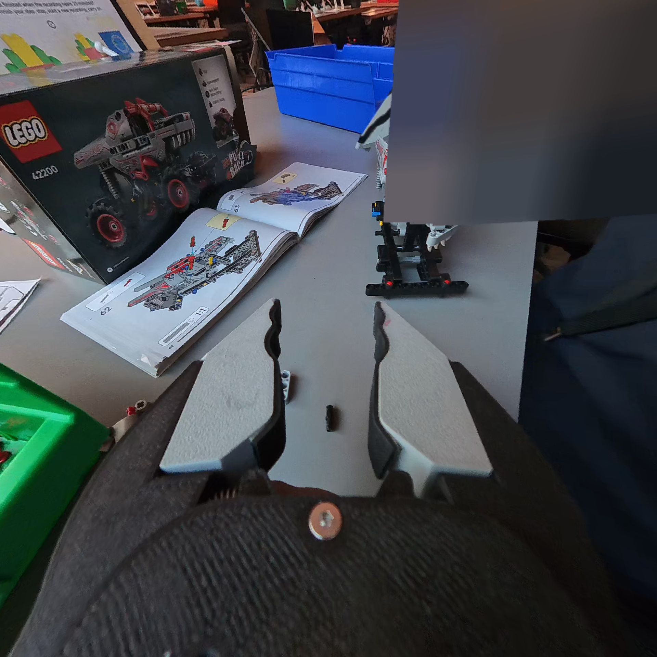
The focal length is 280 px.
Compute the depth of the box at <117, 167> in camera coordinates. Report lengths in centimetres. Answer in a sentence. The photo places the box at <117, 167> at a depth of 24.6 centimetres.
does the partly built model at <412, 259> sit further than 49 centimetres away from the lens No.
Measure the bin at <330, 85> to the open booklet at <199, 270>, straight line. Report lengths in centimetres. Reply in plain English. Straight-line distance, the bin at <330, 85> to the open booklet at <199, 270>: 48.0 centimetres.
Guess how far pixel <347, 493> is from the lens. Report lengths in centimetres. Tell me briefly. Pixel <347, 493> sits 15.4 centimetres from the camera.
Work out how far pixel <43, 171> is from the camera's viewpoint. Report lengths in centimetres. Tell me briefly. Pixel <43, 171> is at a depth of 20.3 centimetres.
Tell me if the pin at <330, 418> is nearer to the camera than 35 centimetres. Yes.
Is it the bin at <330, 85> or pixel <229, 480> that's closer to the camera? Answer in a sentence. Weighing the bin at <330, 85> against pixel <229, 480> for camera distance, the nearer is pixel <229, 480>.
the depth at pixel <20, 288> in centimetres? Answer in a sentence. The distance between the camera and pixel <20, 288> comes out to 26.9 centimetres.
